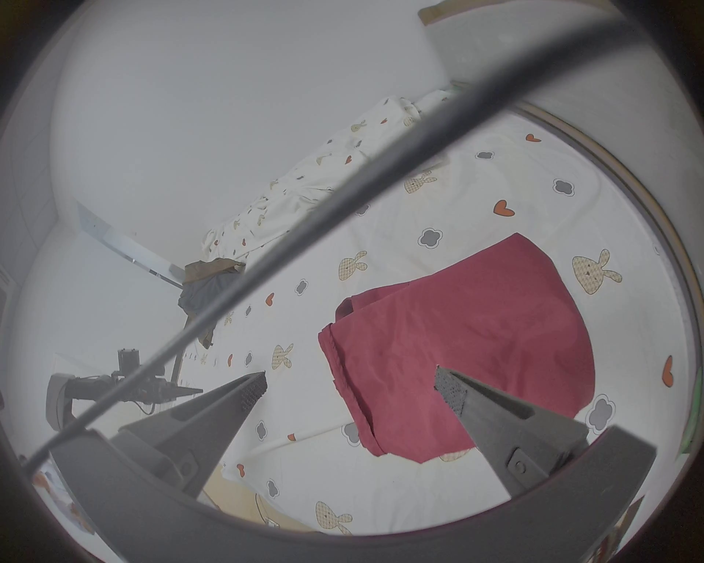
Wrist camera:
**Question:** Can you tell me whether the spot at pixel (x=420, y=182) or the spot at pixel (x=425, y=322) is closer to the camera?
**Answer:** The spot at pixel (x=425, y=322), I think.

**Question:** Given the spot at pixel (x=178, y=319) and the spot at pixel (x=347, y=334), return the one closer to the camera.
**Answer:** The spot at pixel (x=347, y=334), I think.

**Question:** Tell me the distance from the camera to the spot at pixel (x=345, y=233). In centimeters, please.
**Answer:** It's 49.1 centimetres away.

**Question:** Let me know the depth of the spot at pixel (x=403, y=426). In centimeters, please.
**Answer:** Around 17.2 centimetres.

**Question:** How far away from the viewer does the spot at pixel (x=428, y=343) sit? In centimeters, please.
**Answer:** Roughly 19.7 centimetres from the viewpoint.

